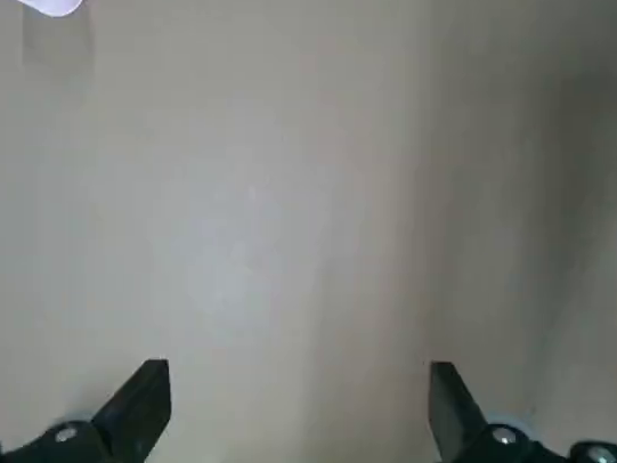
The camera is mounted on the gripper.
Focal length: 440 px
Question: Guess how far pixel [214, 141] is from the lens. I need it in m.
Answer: 0.570 m.

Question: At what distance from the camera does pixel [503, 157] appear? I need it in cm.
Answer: 54.4 cm.

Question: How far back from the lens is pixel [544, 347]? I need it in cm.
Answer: 58.5 cm.

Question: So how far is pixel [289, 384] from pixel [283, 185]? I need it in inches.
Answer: 10.9 in.

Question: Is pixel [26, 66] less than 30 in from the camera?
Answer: Yes.

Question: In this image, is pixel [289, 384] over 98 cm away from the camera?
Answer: No.

